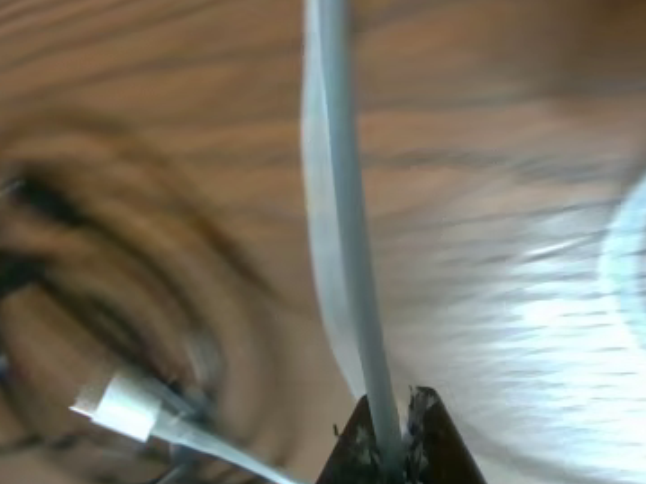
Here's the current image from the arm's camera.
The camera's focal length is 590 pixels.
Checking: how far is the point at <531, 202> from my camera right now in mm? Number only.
142
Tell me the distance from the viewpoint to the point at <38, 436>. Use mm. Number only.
329
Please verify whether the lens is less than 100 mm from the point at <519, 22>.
no
